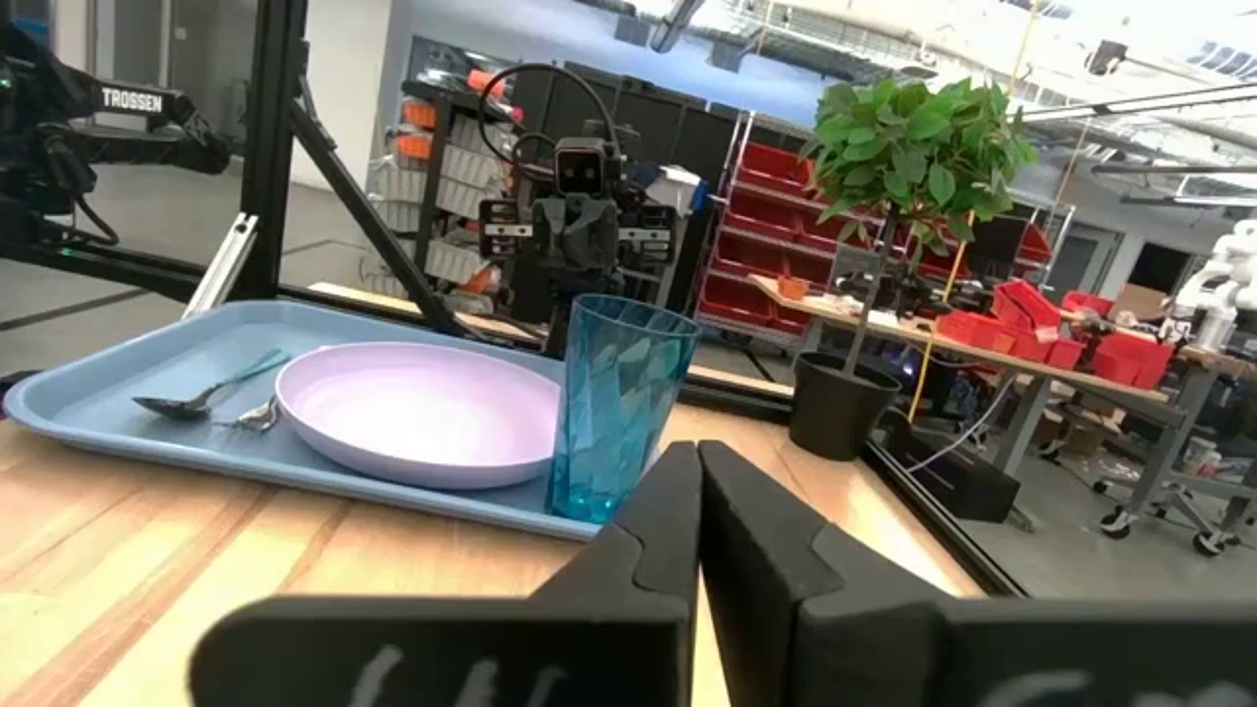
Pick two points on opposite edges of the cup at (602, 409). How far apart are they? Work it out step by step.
Actual size ≈ 6.8 cm
Endpoints: (563, 399), (662, 424)
Size in the image = sqrt((662 - 563)^2 + (424 - 399)^2) = 102 px
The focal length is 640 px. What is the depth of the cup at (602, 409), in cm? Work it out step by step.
Depth = focal length * actual size / size in the image = 640 * 6.8 / 102 = 42.7 cm
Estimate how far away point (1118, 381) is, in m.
2.498
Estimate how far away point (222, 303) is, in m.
0.654
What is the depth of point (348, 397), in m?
0.522
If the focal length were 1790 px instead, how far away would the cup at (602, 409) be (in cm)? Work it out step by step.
Depth = focal length * actual size / size in the image = 1790 * 6.8 / 102 = 119.3 cm
